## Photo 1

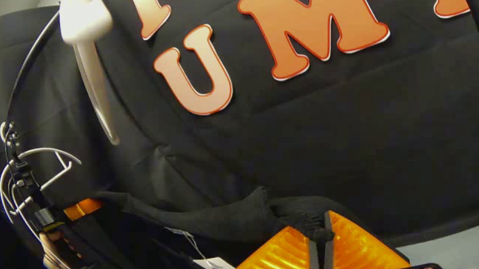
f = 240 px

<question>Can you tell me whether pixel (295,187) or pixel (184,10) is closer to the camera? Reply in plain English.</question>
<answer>Pretty sure it's pixel (184,10).</answer>
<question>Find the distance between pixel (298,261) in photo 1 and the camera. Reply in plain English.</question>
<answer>Roughly 9.3 cm.</answer>
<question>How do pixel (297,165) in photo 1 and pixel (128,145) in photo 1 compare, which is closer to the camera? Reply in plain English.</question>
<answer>Pixel (297,165) in photo 1, by the look of it.</answer>
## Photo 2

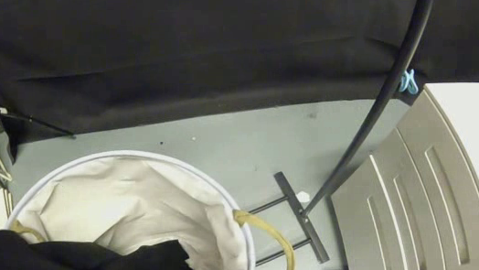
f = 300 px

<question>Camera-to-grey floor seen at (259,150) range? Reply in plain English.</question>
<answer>It's roughly 115.9 cm from the lens.</answer>
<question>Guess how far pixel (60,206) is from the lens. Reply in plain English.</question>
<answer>Around 44.5 cm.</answer>
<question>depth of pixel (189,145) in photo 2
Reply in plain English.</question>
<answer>About 114.1 cm from the camera.</answer>
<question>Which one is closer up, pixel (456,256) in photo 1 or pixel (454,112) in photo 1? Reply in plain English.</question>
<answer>Pixel (454,112) in photo 1 is nearer the lens.</answer>
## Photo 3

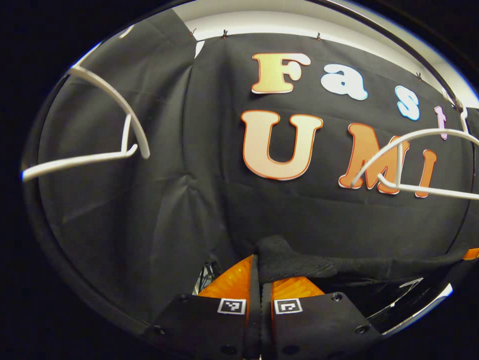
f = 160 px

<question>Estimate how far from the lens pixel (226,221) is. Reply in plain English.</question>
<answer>Maybe 85.7 cm.</answer>
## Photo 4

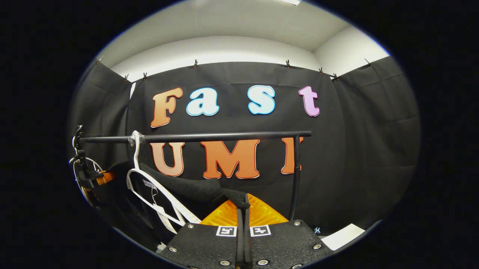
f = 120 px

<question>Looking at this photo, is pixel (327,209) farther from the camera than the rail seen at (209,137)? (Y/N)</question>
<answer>Y.</answer>
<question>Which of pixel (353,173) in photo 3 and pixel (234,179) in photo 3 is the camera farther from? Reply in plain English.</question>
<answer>Farther: pixel (234,179) in photo 3</answer>
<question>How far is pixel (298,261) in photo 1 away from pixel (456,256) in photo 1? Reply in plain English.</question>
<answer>That's roughly 136.4 cm.</answer>
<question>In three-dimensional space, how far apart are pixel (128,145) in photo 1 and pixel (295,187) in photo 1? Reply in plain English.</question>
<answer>Around 80.9 cm, point to point.</answer>
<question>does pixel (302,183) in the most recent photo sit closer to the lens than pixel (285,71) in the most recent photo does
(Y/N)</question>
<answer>Y.</answer>
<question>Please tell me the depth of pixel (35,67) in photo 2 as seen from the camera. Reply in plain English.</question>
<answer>Roughly 73.3 cm from the viewpoint.</answer>
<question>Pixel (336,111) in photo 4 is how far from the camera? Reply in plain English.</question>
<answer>About 86.4 cm from the camera.</answer>
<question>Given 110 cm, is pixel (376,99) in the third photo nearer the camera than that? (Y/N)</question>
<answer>Y.</answer>
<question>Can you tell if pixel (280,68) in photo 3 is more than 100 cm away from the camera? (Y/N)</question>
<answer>N.</answer>
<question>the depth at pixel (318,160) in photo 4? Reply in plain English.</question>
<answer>It's about 79.6 cm away.</answer>
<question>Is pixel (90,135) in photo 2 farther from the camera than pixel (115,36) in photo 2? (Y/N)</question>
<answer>Y.</answer>
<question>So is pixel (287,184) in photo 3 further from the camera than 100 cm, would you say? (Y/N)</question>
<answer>N.</answer>
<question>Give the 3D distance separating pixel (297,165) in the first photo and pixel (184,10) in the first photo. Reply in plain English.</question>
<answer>About 76.7 cm apart.</answer>
